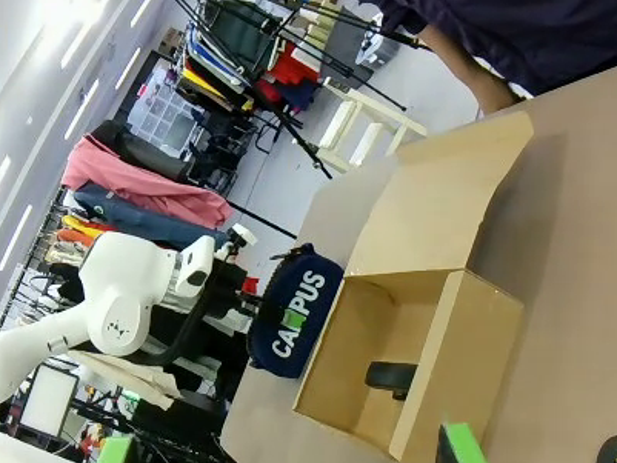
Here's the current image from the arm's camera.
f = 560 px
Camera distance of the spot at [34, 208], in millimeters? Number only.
5474
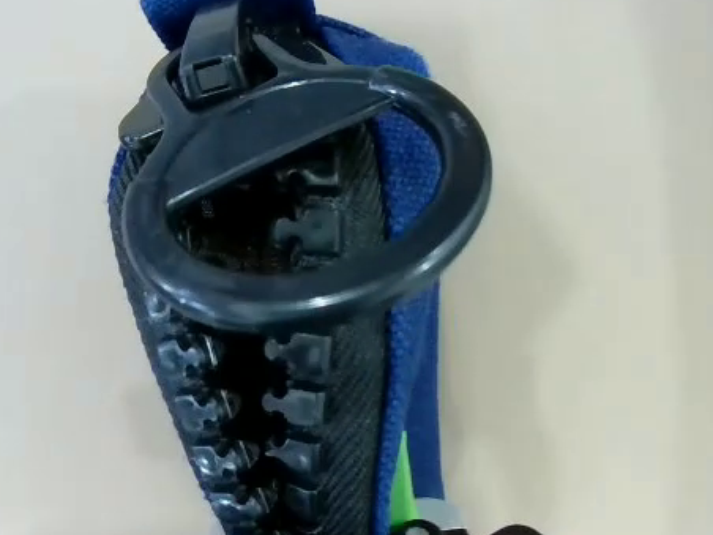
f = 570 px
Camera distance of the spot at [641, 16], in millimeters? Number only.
159
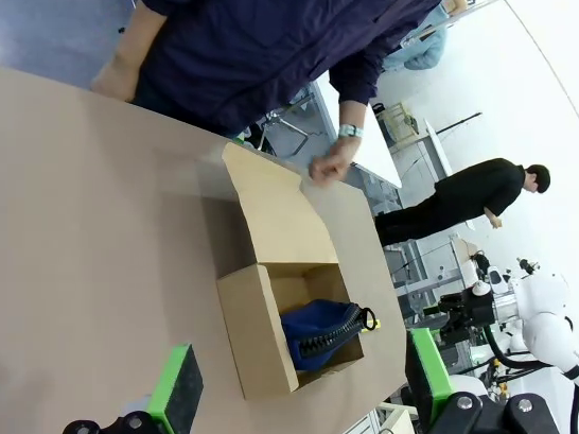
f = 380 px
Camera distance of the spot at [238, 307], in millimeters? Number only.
531
